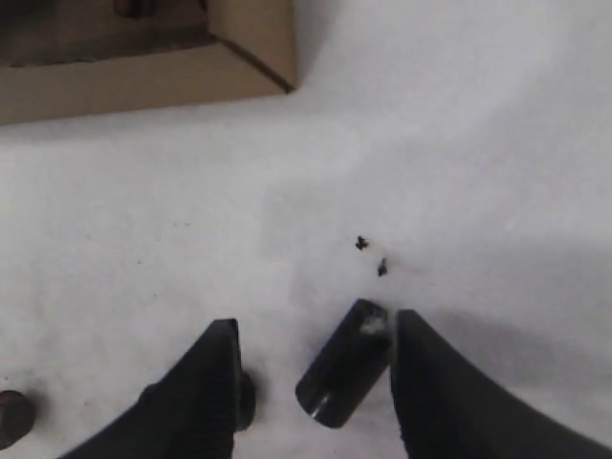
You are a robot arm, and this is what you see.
1. Between the point at 404,394 and the point at 83,91, how much farther out is the latter? Tell me briefly.
2.9 cm farther.
2. the depth at the loose black sleeve at 344,363? Tell me briefly.
It's 13.1 cm away.
3. Which of the point at 350,386 or the point at 14,343 is the shorter distance from the camera? Tell me briefly.
The point at 350,386 is closer.
4. The point at 220,123 — depth? Tell me briefly.
The depth is 15.0 cm.
5. If I'm looking through this camera, how far away is the point at 436,104? Tell me briefly.
The point at 436,104 sits about 13.3 cm away.
6. What's the camera's distance to the point at 372,301? Tell me briefly.
Roughly 13.9 cm.
